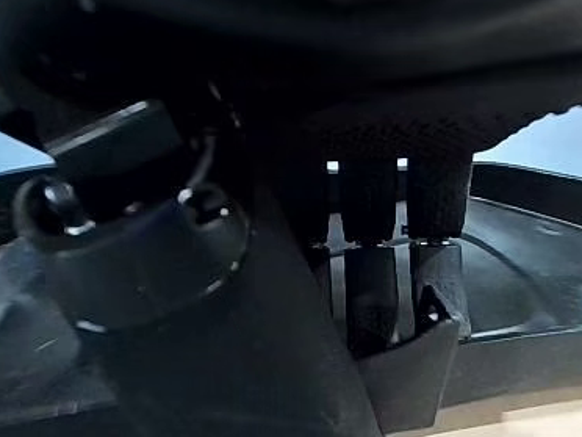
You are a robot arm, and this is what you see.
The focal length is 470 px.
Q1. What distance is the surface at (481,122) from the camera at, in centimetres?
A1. 6.6 cm

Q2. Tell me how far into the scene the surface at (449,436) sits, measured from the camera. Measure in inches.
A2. 4.8 in

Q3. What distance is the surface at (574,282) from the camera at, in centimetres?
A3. 15.5 cm

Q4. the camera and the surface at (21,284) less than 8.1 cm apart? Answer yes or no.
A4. no

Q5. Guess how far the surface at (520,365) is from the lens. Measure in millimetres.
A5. 113 mm

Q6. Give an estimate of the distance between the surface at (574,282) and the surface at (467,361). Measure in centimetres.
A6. 7.1 cm

